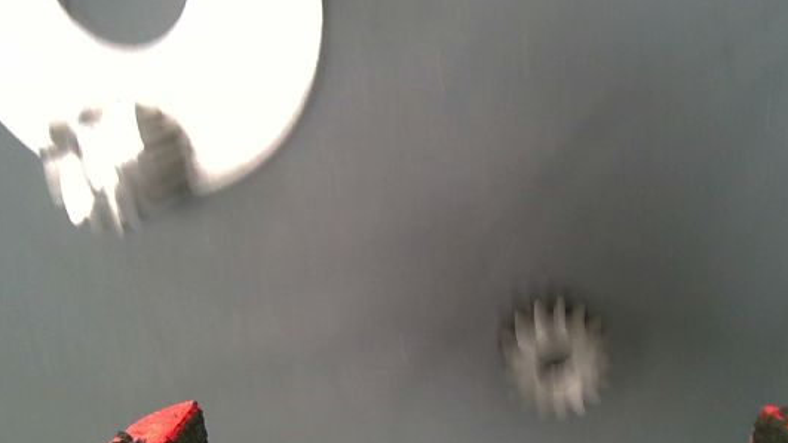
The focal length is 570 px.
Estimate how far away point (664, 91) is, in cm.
20.2
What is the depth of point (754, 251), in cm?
22.4
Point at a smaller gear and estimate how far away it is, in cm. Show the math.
Pixel: (552, 344)
Endpoints: (508, 367), (604, 347)
Size in pixels = √((604 - 508)² + (367 - 347)²) = 98 px
Real size ≈ 4.2 cm
Depth = focal length · real size / size in pixels = 570 · 4.2 / 98 = 24.4 cm
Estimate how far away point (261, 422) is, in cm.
27.5
